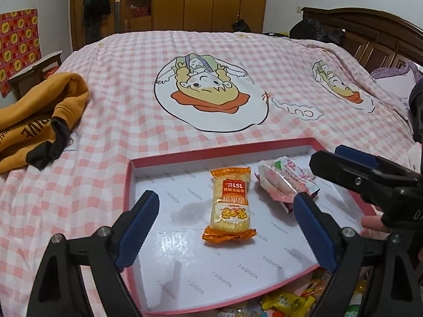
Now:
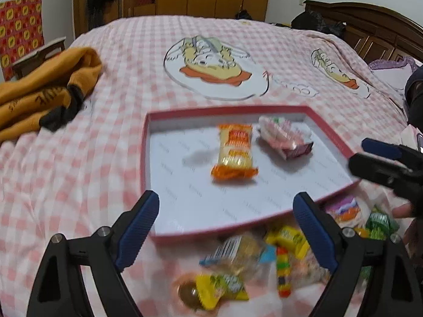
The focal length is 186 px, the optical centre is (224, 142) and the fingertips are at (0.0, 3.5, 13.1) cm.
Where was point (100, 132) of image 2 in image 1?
[84, 178]
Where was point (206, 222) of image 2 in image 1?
[198, 295]
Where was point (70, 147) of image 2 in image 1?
[56, 193]
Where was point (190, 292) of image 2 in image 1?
out of view
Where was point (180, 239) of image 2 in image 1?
[171, 316]
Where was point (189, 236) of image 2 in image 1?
[180, 314]
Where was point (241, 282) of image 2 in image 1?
out of view
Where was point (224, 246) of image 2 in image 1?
out of view
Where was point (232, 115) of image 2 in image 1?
[227, 156]
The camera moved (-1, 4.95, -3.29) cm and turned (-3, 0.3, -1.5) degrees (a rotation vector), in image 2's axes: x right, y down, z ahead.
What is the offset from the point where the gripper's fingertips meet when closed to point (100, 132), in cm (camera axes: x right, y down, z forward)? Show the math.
Same point in image 1: (84, 178)
Lens distortion: too large to triangulate
Depth ≈ 22.9 cm
Right of the camera ≈ -18.2 cm
Down from the camera ≈ -1.4 cm
From the fingertips = (right, down, depth) − fingertips = (-18.2, -1.4, 22.9) − (0.0, 3.5, 13.1) = (-18.2, -4.9, 9.8) cm
Between the fingers? no
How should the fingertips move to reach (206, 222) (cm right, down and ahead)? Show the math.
Same point in image 1: (198, 295)
Lens distortion: too large to triangulate
Depth ≈ 17.0 cm
Right of the camera ≈ -1.8 cm
Down from the camera ≈ 7.9 cm
From the fingertips = (right, down, depth) − fingertips = (-1.8, 7.9, 17.0) − (0.0, 3.5, 13.1) = (-1.8, 4.4, 3.9) cm
Between the fingers? no
